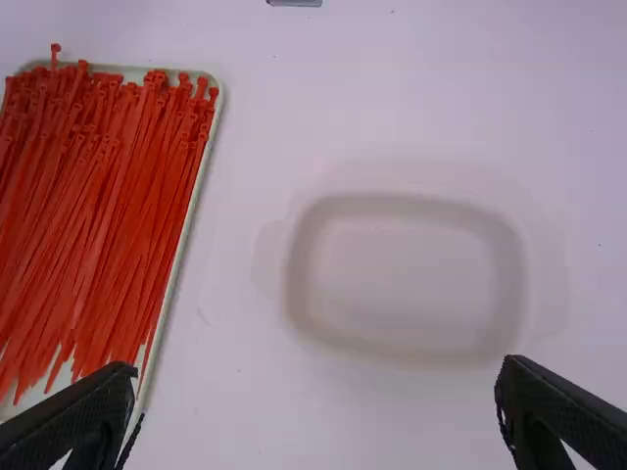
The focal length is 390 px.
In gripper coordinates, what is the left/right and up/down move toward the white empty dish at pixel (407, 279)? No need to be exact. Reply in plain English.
The gripper should go 3 in right and 4 in down.
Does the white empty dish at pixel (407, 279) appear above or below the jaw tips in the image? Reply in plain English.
The white empty dish at pixel (407, 279) appears above the jaw tips in the image.
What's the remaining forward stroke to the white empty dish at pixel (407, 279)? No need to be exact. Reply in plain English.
8 in or so.
